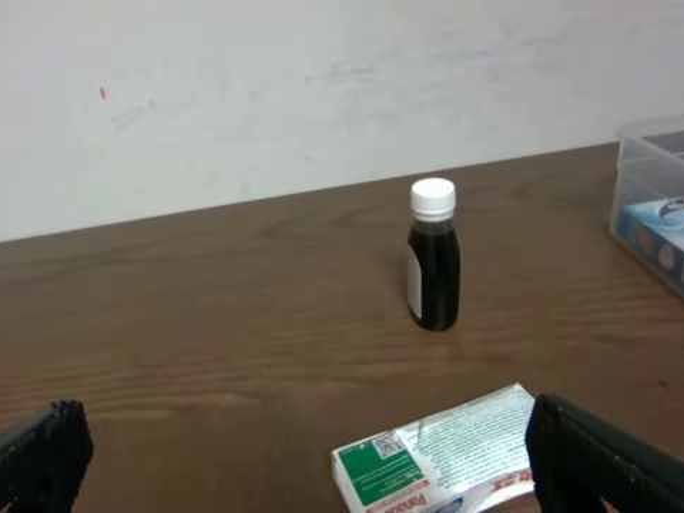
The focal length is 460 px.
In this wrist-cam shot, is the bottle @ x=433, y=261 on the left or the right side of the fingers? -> right
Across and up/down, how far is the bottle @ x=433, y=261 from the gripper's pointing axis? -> right: 0.098 m and down: 0.075 m
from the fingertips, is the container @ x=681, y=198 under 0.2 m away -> no
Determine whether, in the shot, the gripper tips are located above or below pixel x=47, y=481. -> above
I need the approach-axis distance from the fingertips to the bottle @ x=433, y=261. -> approx. 0.224 m
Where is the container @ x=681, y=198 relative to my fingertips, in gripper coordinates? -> right: 0.278 m, down: 0.035 m and forward: 0.245 m
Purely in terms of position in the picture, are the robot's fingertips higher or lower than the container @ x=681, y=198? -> lower
